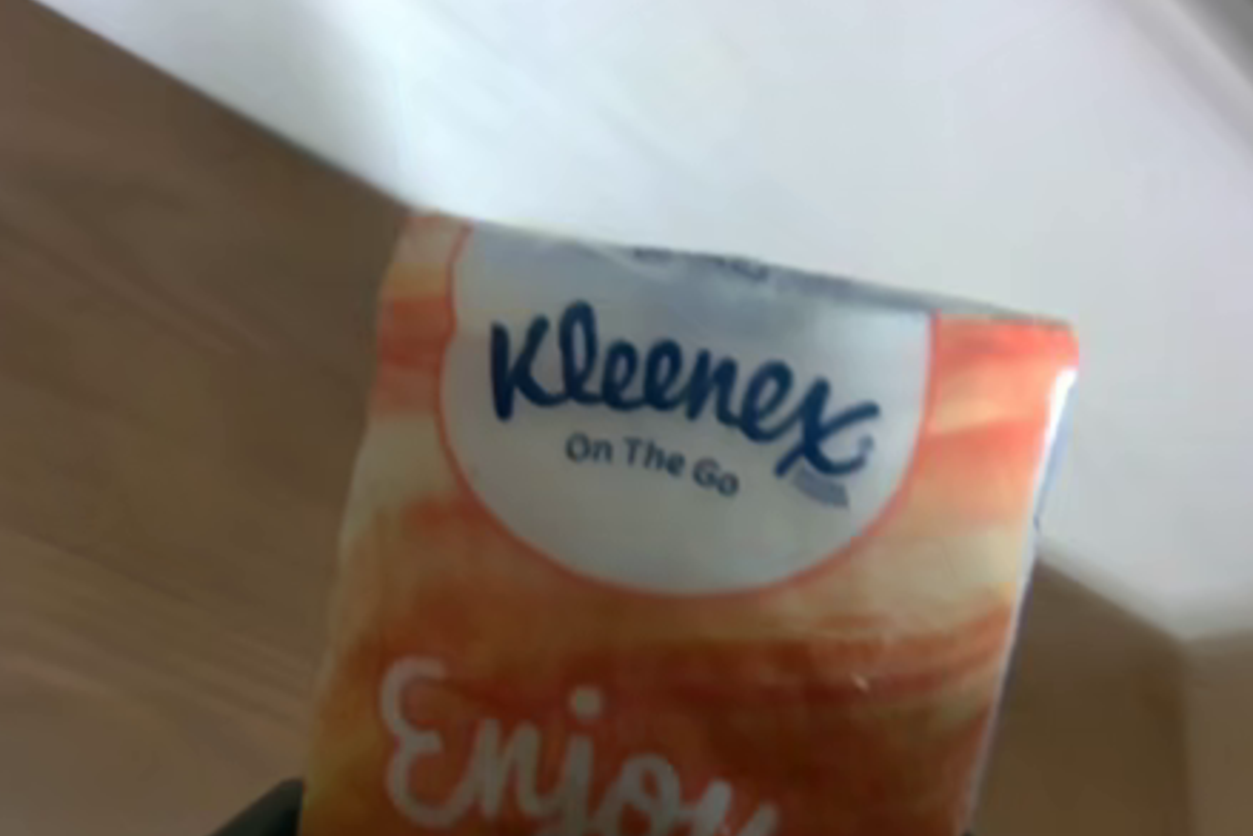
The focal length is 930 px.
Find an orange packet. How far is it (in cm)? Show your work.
Pixel: (700, 472)
Edge pixels: (334, 598), (995, 710)
Size in the image = sqrt((995 - 334)**2 + (710 - 598)**2) = 670 px
Physical size ~ 5.4 cm
Depth = focal length * physical size / size in the image = 930 * 5.4 / 670 = 7.5 cm
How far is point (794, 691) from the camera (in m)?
0.069
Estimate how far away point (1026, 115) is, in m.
0.473
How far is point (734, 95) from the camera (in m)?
0.488
